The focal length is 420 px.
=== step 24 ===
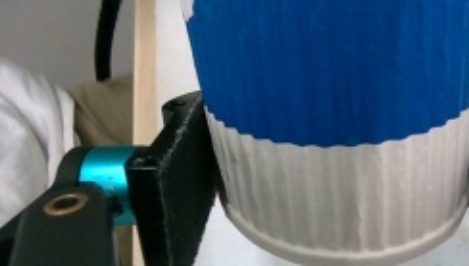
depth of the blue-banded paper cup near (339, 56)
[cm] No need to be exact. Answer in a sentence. The z-distance from the camera to the blue-banded paper cup near (339, 56) is 7 centimetres.
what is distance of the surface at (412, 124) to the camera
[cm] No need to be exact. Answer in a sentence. The camera's distance to the surface at (412, 124) comes out to 7 centimetres.
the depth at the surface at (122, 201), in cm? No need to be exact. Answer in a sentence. The surface at (122, 201) has a depth from the camera of 9 centimetres.
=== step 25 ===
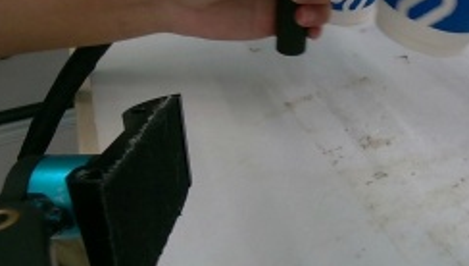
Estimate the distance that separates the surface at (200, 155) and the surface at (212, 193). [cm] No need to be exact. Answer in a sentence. Measured in 3D, the distance from the surface at (200, 155) to the surface at (212, 193) is 4 centimetres.
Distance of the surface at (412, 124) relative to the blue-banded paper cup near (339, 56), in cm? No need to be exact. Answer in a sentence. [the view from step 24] The vector from the blue-banded paper cup near (339, 56) to the surface at (412, 124) has a length of 2 centimetres.
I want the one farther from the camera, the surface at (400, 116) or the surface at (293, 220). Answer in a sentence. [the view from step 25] In terms of distance to the camera, between the surface at (400, 116) and the surface at (293, 220) the larger belongs to the surface at (400, 116).
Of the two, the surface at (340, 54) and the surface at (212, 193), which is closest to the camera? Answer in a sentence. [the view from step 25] Out of the surface at (340, 54) and the surface at (212, 193), closest to the camera is the surface at (212, 193).
